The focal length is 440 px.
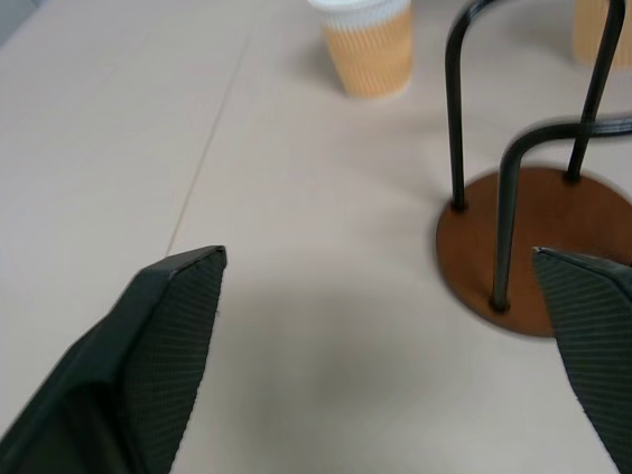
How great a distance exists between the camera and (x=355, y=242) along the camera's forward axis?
0.27m

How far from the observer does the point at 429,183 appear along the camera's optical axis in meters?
0.28

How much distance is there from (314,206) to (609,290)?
0.23 metres

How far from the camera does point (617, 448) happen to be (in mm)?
70

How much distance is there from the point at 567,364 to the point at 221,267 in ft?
0.25

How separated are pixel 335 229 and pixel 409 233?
0.152 feet

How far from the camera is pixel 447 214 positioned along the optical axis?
0.827 ft

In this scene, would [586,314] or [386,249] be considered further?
[386,249]

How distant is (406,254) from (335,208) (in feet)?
0.19

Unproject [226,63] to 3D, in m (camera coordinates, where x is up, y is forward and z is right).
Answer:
(0.170, 0.430, -0.087)

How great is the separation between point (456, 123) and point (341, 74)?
0.513 feet

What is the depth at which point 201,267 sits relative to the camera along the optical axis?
3.49 inches

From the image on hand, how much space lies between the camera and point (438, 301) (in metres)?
0.23

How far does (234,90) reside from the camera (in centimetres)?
40.0

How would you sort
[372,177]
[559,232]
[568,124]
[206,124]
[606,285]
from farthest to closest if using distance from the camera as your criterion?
[206,124] > [372,177] > [559,232] > [568,124] > [606,285]

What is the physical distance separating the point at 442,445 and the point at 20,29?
2.554 ft

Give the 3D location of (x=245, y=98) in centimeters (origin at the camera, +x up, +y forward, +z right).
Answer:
(12.3, 38.8, -6.1)

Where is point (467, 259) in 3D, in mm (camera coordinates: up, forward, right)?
(-12, 232, 81)

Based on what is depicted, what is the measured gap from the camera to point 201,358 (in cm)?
8.8

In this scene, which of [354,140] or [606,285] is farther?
[354,140]

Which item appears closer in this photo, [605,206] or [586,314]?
[586,314]

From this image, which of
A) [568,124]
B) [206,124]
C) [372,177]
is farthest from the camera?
[206,124]

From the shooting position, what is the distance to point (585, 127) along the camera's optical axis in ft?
0.38
